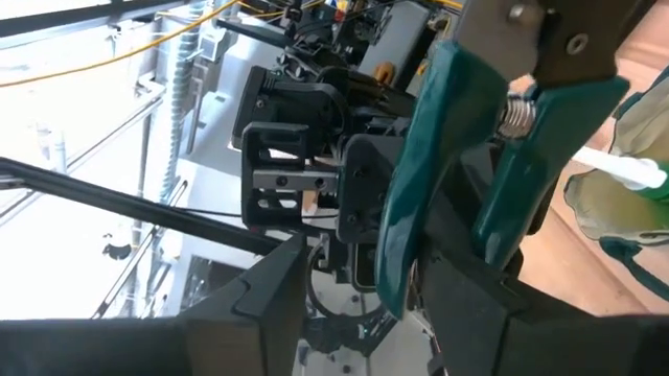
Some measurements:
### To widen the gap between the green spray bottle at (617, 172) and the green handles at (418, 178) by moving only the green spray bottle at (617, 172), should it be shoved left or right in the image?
right

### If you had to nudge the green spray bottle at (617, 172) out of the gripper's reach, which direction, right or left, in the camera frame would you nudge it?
right

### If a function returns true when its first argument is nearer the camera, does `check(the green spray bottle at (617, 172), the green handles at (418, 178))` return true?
no

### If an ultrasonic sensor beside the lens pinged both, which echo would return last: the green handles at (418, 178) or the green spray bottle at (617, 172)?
the green spray bottle

